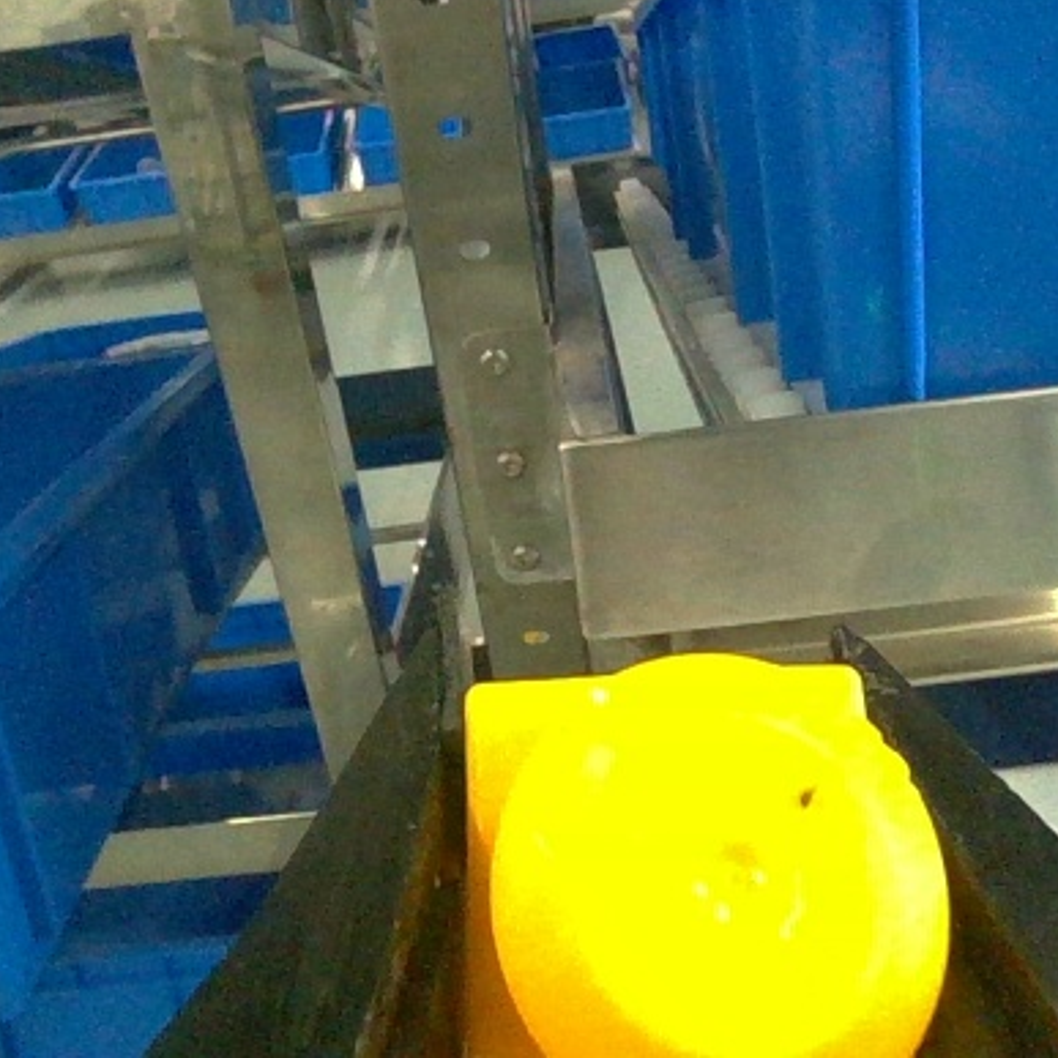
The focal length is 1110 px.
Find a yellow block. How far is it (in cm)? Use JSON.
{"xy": [709, 878], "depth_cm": 6.5}
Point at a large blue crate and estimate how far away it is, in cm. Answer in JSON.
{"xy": [1023, 102], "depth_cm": 32.2}
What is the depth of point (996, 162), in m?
0.328
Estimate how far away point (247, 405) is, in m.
0.467
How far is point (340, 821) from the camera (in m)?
0.073
